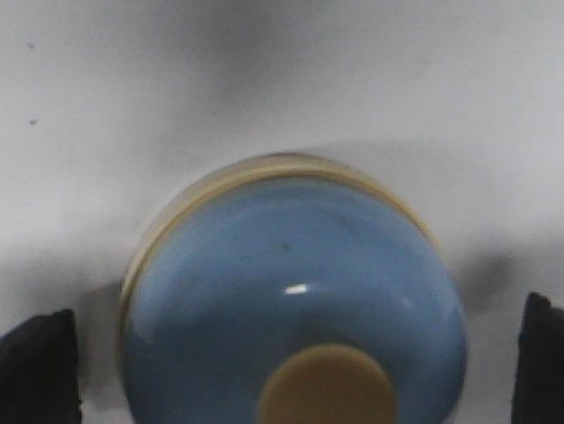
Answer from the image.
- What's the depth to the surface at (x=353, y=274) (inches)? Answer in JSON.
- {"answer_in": 4.0}
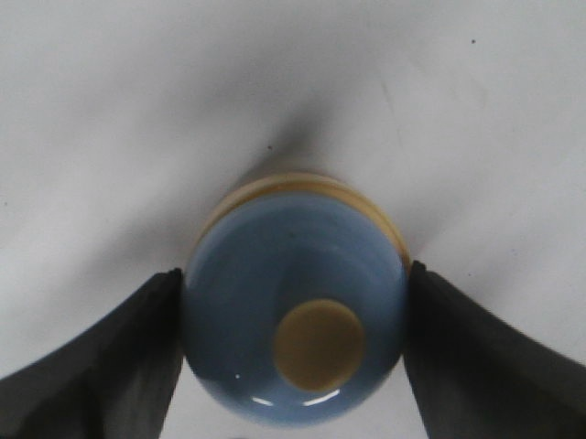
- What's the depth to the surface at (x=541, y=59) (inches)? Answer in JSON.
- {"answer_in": 6.2}
